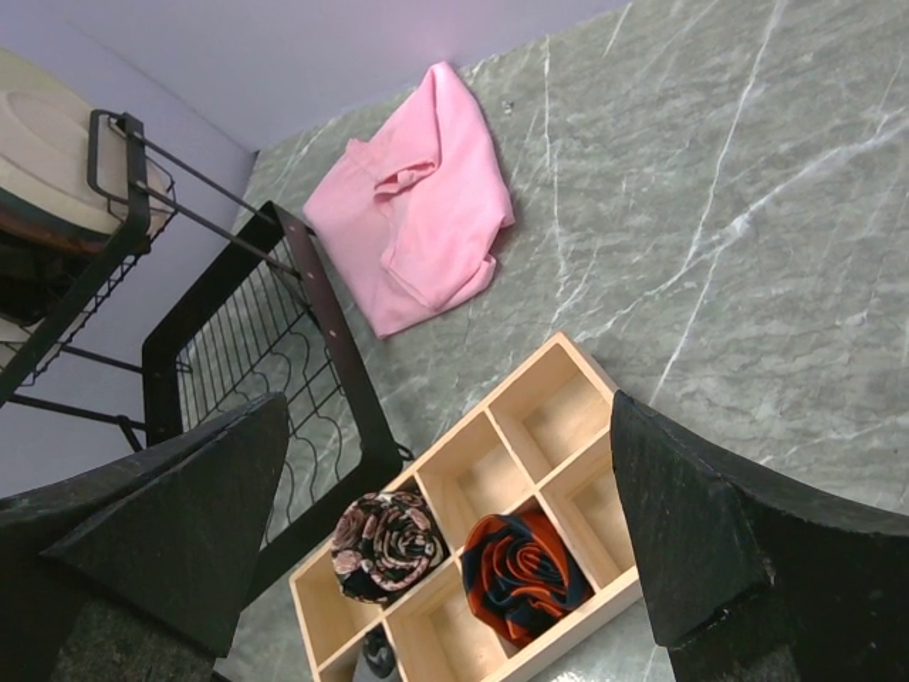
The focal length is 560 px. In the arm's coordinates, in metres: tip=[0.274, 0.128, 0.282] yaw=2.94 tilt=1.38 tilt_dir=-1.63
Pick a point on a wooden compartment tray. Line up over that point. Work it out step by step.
Wooden compartment tray: pixel (531, 446)
Spot straight below the gripper: (712, 526)
Offset right in the image: about -0.113 m
Offset up in the image: about 0.064 m
Image right, in the arm's axes = (cos(yaw), sin(yaw)) = (cos(2.94), sin(2.94)) = (-0.980, 0.200)
Image up, in the arm's axes = (-sin(yaw), cos(yaw)) = (-0.200, -0.980)
Move = offset right * image right + offset up * image up = -0.113 * (-0.980, 0.200) + 0.064 * (-0.200, -0.980) = (0.098, -0.085) m
New position = tip + move = (0.274, 0.128) + (0.098, -0.085) = (0.372, 0.043) m
Length of the move = sqrt(0.098^2 + (-0.085)^2) = 0.130 m
Lined up before the move (within 0.02 m)? 0.130 >= 0.02, so no
